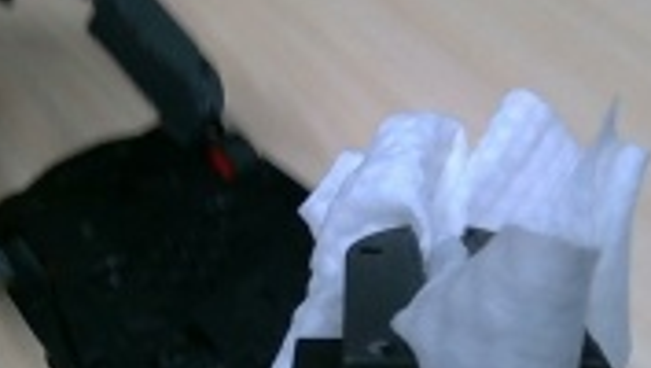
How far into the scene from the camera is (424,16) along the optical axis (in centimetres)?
27.4

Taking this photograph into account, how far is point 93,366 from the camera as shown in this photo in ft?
0.566

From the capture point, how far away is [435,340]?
0.240 ft

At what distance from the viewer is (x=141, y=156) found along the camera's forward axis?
0.210 meters

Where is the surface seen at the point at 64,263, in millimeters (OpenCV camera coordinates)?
(-60, 19, 187)

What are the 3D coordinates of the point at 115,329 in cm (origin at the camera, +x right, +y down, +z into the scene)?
(-4.6, 3.2, 17.7)

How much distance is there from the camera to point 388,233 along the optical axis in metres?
0.095

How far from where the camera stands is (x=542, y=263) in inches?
2.54

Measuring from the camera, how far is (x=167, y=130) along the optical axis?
0.211 metres

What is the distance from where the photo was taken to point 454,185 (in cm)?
10.0

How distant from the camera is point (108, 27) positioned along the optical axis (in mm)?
197

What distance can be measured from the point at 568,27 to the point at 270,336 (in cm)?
15.7

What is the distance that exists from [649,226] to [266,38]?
135 mm

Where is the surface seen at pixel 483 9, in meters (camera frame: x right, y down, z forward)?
(0.054, -0.059, 0.276)

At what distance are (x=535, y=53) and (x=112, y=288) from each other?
153mm

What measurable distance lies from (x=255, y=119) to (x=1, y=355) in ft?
0.320

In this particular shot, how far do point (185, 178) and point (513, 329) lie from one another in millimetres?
148
